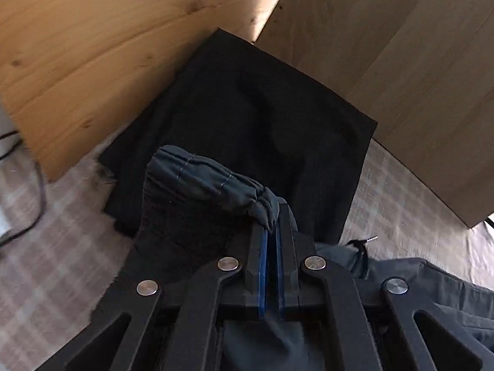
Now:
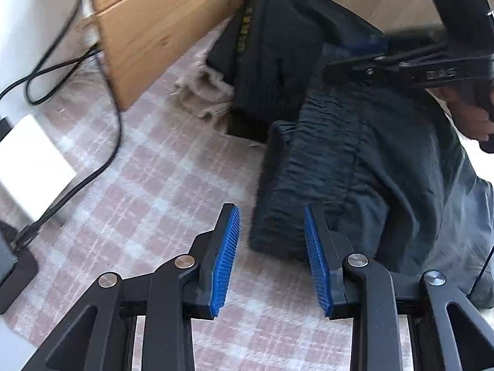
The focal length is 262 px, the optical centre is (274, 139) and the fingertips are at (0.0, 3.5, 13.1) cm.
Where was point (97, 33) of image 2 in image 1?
[16, 126]
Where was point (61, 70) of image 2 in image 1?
[12, 137]
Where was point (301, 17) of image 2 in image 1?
[237, 98]
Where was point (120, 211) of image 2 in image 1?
[35, 264]
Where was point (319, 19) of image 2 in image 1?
[258, 101]
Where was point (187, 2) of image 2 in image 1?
[110, 84]
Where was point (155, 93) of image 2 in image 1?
[78, 171]
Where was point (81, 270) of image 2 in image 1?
[6, 294]
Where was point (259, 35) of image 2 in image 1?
[162, 129]
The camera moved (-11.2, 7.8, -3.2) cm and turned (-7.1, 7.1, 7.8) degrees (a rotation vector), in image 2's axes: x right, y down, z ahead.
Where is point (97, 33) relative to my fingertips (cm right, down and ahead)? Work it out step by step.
Same point in image 1: (16, 126)
Lens distortion: too large to triangulate
Depth ≈ 14.0 cm
Right of the camera ≈ -12.2 cm
Down from the camera ≈ -7.4 cm
From the fingertips = (right, down, depth) - fingertips = (-12.2, -7.4, 14.0) - (0.0, 3.5, 13.1) = (-12.2, -10.9, 0.9) cm
Would the fingertips close on that exact spot? no
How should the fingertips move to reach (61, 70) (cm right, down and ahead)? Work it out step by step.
Same point in image 1: (12, 137)
Lens distortion: too large to triangulate
Depth ≈ 17.8 cm
Right of the camera ≈ -19.8 cm
Down from the camera ≈ -6.5 cm
From the fingertips = (right, down, depth) - fingertips = (-19.8, -6.5, 17.8) - (0.0, 3.5, 13.1) = (-19.8, -10.0, 4.7) cm
Would the fingertips close on that exact spot? no
